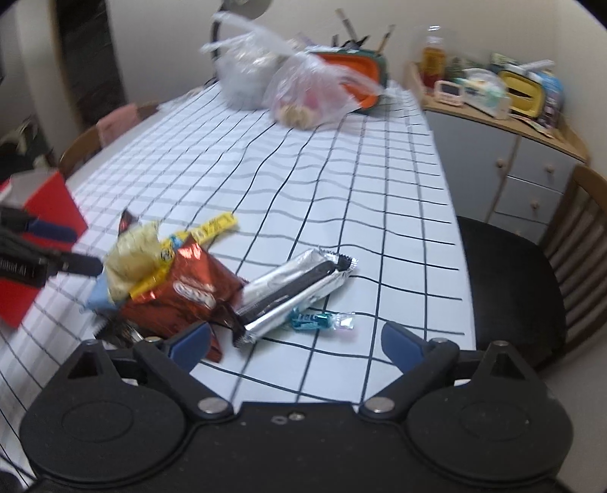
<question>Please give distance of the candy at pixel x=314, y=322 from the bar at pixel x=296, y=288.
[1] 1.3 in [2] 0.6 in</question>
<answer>1</answer>
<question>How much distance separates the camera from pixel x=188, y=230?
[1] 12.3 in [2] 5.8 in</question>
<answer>1</answer>
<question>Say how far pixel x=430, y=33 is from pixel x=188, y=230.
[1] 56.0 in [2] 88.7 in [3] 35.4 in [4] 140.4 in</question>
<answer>3</answer>
